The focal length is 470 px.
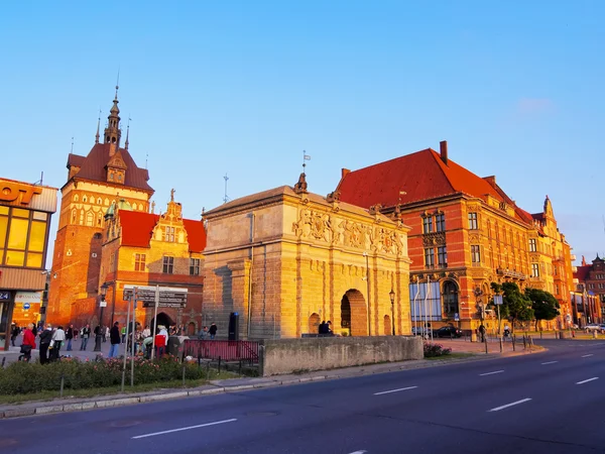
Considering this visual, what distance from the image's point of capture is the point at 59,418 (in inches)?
454

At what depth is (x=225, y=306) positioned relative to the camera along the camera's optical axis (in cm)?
3366

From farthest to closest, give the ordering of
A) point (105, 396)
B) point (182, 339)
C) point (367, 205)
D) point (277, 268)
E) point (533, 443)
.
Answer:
1. point (367, 205)
2. point (277, 268)
3. point (182, 339)
4. point (105, 396)
5. point (533, 443)

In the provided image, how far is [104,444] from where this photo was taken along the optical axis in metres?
8.54

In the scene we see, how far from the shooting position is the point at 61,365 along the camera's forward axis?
1566cm

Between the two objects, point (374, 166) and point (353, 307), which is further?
point (374, 166)

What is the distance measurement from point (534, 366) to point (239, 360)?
14.1m

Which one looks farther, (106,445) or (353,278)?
(353,278)

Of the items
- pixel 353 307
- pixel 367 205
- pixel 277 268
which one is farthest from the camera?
pixel 367 205

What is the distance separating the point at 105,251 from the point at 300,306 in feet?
128

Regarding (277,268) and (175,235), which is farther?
(175,235)

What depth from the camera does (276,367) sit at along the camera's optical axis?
1972 cm

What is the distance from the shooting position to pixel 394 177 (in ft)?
233

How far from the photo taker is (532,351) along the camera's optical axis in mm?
34281

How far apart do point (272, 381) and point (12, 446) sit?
33.5ft

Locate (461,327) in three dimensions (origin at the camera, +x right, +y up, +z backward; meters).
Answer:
(19.12, -12.08, -56.38)

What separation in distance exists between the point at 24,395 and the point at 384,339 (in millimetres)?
17164

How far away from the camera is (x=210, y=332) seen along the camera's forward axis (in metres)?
32.3

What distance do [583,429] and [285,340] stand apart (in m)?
12.7

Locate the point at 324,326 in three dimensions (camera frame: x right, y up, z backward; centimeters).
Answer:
(125, -574, -2706)

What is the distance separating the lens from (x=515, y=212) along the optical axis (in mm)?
79312

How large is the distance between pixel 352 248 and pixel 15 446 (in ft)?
93.9

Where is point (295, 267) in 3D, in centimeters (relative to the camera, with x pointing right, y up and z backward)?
(-43, -271, -3106)
